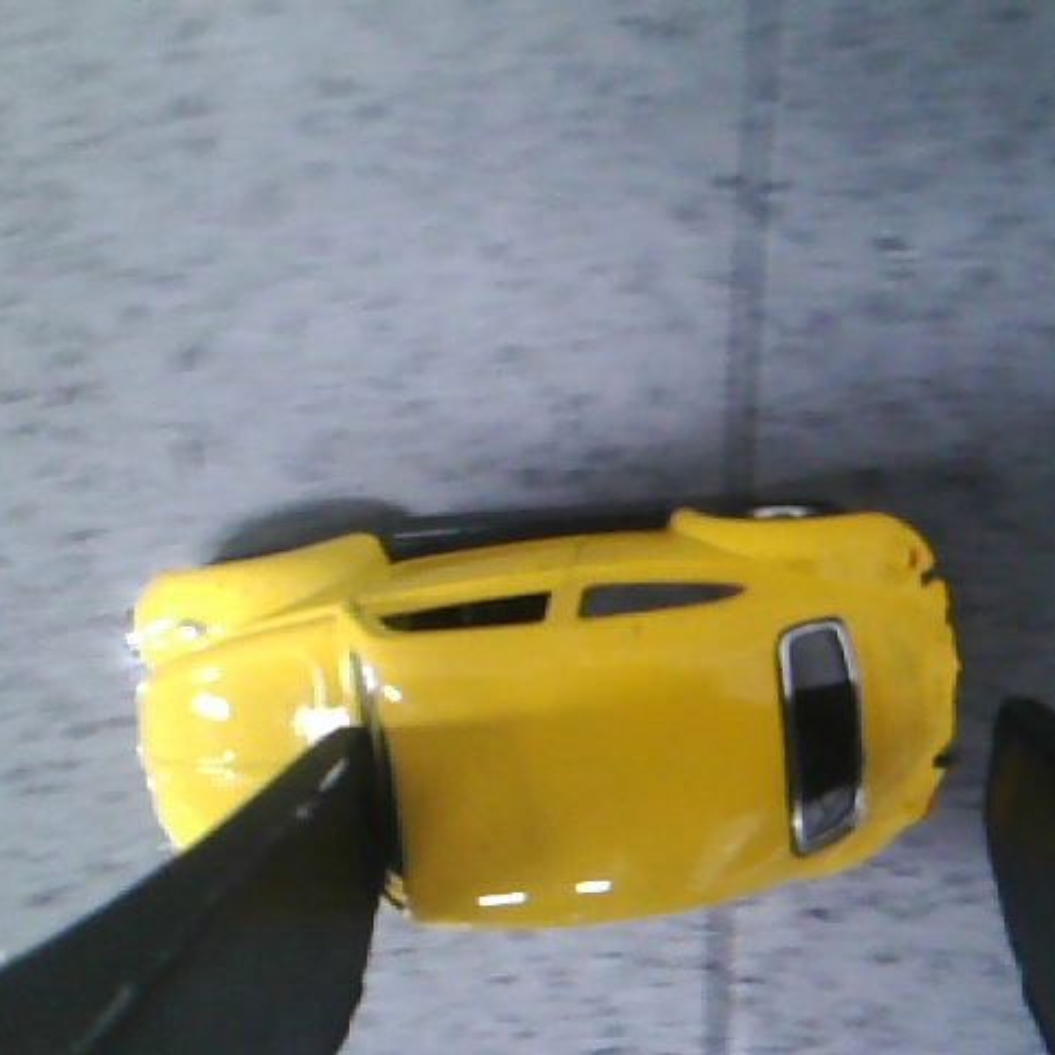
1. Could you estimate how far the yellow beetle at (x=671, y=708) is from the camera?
10.9 centimetres
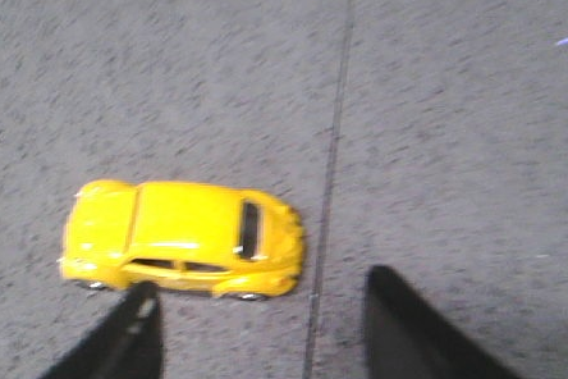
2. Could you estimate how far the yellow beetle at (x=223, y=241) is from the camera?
25.7 centimetres
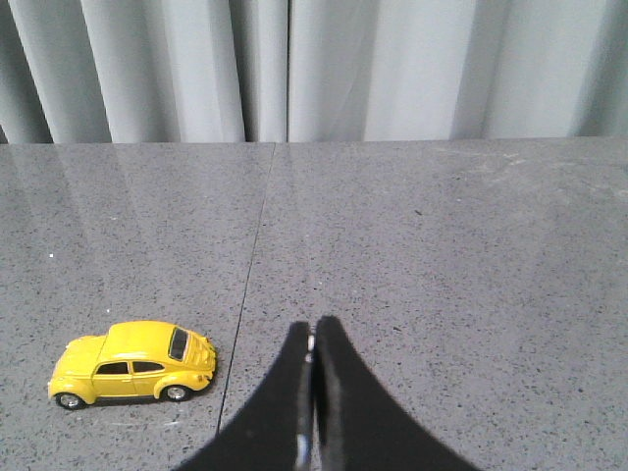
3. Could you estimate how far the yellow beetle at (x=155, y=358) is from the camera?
30.9 centimetres
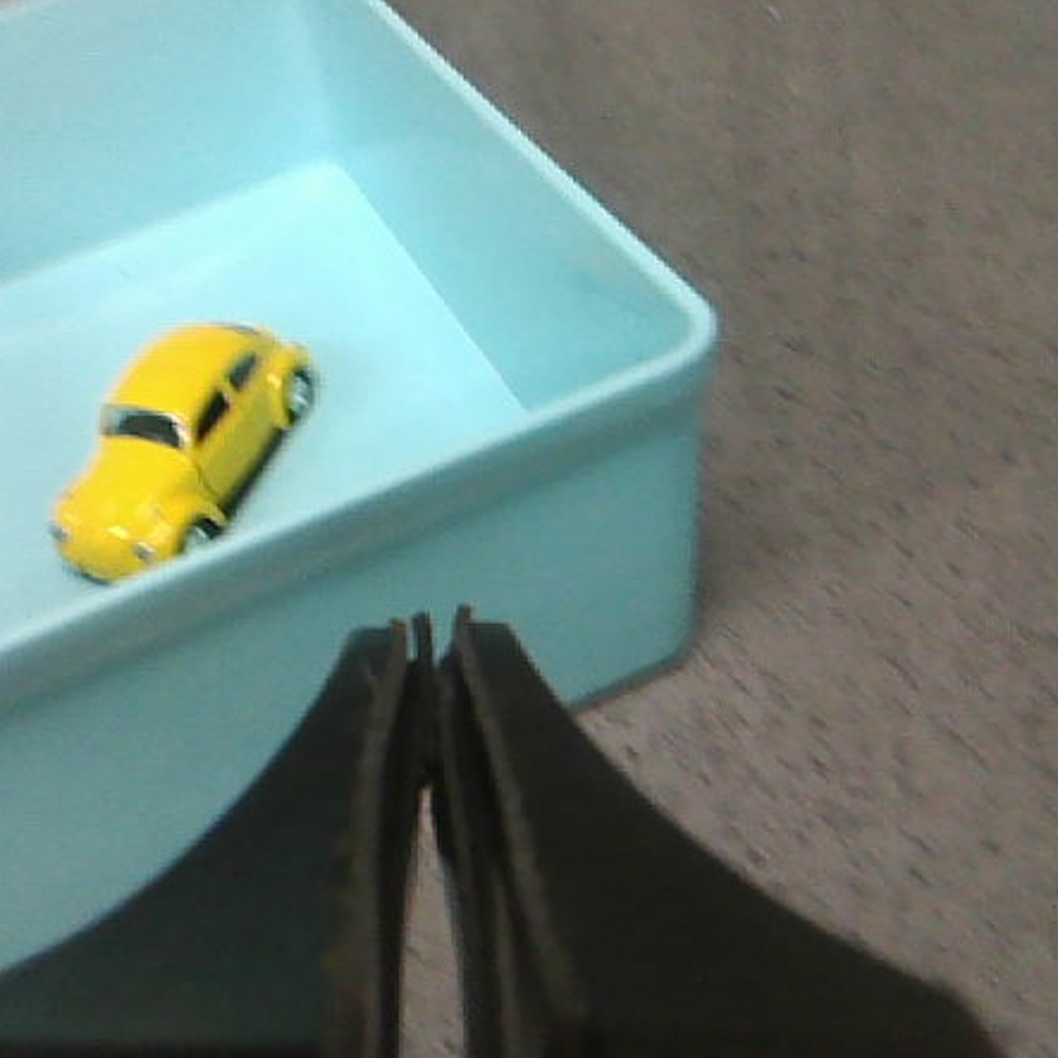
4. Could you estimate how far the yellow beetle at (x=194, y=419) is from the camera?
34.9 centimetres
